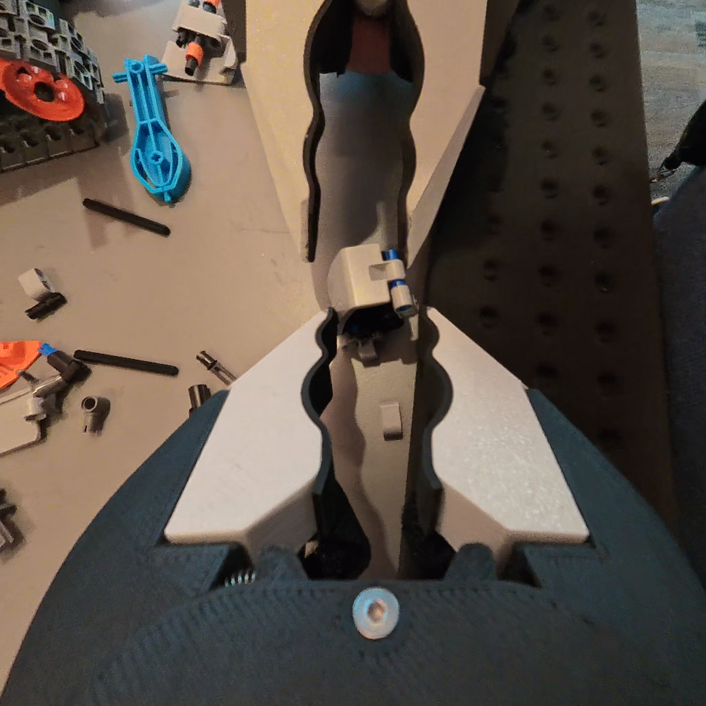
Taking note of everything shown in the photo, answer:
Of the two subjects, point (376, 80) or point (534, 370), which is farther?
point (376, 80)

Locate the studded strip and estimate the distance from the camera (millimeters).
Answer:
(547, 243), 154 millimeters

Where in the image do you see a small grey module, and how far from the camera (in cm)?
(360, 284), 13.3 cm

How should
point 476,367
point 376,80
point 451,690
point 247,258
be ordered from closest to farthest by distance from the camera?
point 451,690 → point 476,367 → point 247,258 → point 376,80

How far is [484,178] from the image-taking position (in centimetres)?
16.5

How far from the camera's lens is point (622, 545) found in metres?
0.058

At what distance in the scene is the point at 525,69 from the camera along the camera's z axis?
178mm

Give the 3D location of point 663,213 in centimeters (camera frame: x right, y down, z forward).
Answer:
(13.8, -6.2, 15.7)

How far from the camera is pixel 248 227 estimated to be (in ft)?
0.629

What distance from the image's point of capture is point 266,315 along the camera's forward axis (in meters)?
0.179

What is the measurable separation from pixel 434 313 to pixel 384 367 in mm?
50

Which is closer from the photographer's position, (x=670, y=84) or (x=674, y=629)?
(x=674, y=629)

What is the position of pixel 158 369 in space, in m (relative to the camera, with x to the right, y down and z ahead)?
(-0.084, 0.007, 0.171)

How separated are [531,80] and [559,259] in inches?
3.80

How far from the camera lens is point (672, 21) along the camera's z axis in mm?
1535

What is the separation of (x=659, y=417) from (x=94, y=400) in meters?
0.228

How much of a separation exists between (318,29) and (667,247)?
0.154 m

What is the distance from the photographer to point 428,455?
0.075m

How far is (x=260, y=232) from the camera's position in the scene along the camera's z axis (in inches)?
7.50
